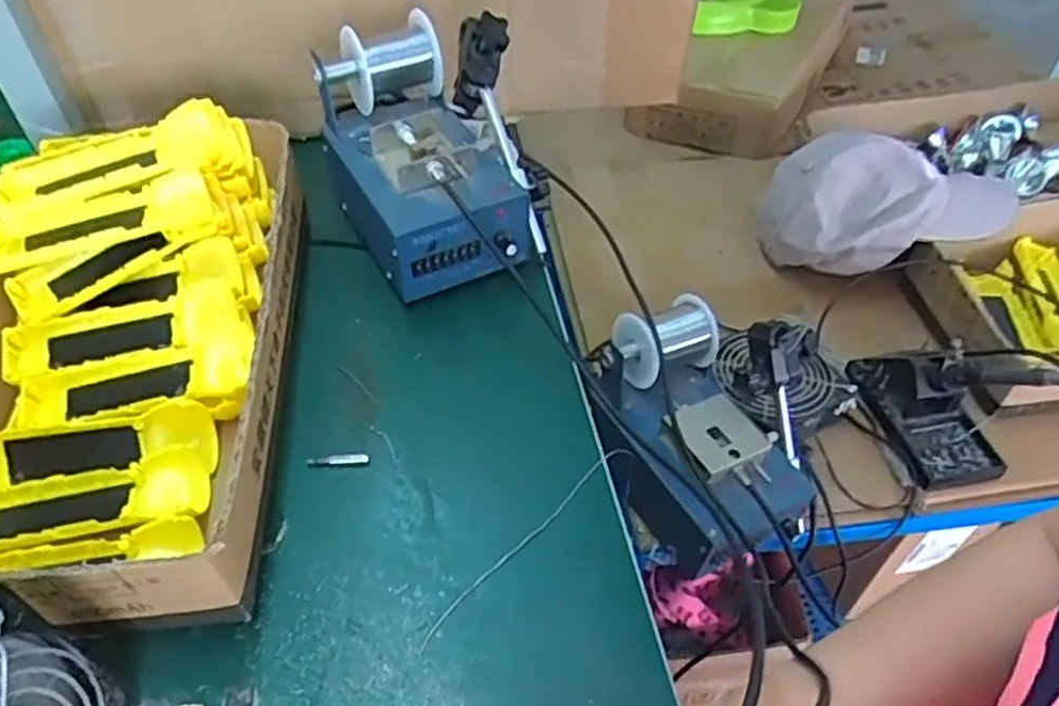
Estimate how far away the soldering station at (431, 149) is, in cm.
61.9
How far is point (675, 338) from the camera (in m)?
0.632
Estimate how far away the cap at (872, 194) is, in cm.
82.6
